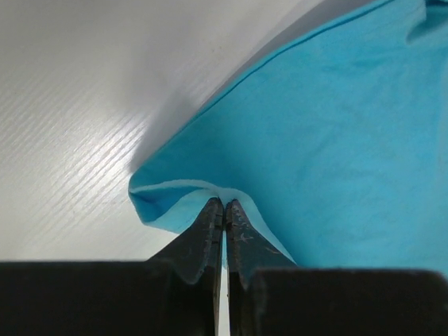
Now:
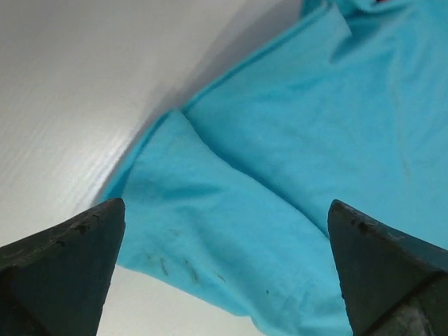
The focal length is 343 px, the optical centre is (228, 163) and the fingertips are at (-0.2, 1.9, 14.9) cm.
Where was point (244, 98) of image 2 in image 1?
[313, 65]
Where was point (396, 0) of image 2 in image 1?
out of view
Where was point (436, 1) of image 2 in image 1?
out of view
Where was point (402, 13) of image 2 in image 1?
out of view
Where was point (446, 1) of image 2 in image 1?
out of view
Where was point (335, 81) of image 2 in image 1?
[397, 65]
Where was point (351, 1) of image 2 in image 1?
out of view
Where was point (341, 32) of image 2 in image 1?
[420, 13]
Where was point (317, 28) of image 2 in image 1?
[404, 2]
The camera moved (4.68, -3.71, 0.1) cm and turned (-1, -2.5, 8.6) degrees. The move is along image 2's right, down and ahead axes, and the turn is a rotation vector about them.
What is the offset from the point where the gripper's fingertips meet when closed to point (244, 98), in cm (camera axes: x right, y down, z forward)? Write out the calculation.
Same point in image 1: (313, 65)
Lens distortion: small
Corrected for the turn = (313, 65) rotated by (1, 2.5, -8.6) degrees = (313, 44)
Disparity in x = 313 - 244 = 69 px
Pixels from centre = 313 - 228 = 85 px
Depth = (focal length · move right - pixels from centre · move ahead) / disparity = (343 · 4.68 - 85 · 0.1) / 69 = (1605.24 - 8.5) / 69 = 1596.74 / 69 = 23.1 cm
Right of the camera = (x - centre x) · depth / focal length = (244 - 228) · 23.1 / 343 = 1.1 cm
Down from the camera = (y - centre y) · depth / focal length = (98 - 163) · 23.1 / 343 = -4.4 cm
From the fingertips = (right, down, depth) - fingertips = (1.1, -4.4, 23.1) - (-0.2, 1.9, 14.9) = (1.3, -6.3, 8.2) cm
Between the fingers? no
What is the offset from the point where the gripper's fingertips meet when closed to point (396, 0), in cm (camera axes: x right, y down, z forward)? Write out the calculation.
Same point in image 1: out of view, so can't triangulate
Estimated depth ≈ 22.2 cm
Right of the camera ≈ 11.1 cm
Down from the camera ≈ -10.7 cm
From the fingertips = (right, down, depth) - fingertips = (11.1, -10.7, 22.2) - (-0.2, 1.9, 14.9) = (11.3, -12.6, 7.3) cm
Between the fingers? no
